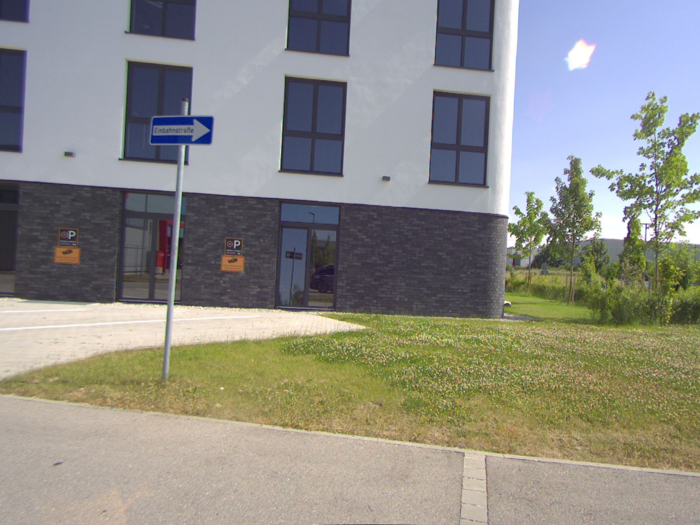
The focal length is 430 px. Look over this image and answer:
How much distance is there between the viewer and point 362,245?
1185cm

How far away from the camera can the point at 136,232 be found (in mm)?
12004

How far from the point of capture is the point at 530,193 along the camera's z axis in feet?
87.6

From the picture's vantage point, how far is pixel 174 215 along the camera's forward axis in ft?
38.5

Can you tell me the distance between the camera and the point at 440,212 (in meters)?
11.9

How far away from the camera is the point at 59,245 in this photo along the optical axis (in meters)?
11.5

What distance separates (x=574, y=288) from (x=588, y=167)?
29.1 ft

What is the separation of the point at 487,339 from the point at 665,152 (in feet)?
36.2

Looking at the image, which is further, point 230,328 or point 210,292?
point 210,292

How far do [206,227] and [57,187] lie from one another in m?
3.78

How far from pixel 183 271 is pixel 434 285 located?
6.79 meters

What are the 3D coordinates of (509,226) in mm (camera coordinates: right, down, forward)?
(10070, -2174, 26716)

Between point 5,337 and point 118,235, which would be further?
point 118,235

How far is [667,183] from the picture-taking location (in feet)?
39.3

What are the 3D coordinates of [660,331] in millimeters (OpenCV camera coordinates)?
(6893, 1466, 9190)

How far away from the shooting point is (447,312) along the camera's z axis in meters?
11.9

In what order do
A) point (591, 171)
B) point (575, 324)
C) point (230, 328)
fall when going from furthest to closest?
1. point (591, 171)
2. point (575, 324)
3. point (230, 328)

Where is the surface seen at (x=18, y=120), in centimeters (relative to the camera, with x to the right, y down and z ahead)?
(-838, -346, 1142)

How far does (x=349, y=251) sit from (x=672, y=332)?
7.76m

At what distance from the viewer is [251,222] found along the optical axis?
11689mm

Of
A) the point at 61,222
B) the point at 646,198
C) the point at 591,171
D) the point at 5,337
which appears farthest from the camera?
the point at 591,171

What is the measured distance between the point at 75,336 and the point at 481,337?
652 cm

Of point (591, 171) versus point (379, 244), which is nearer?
point (379, 244)
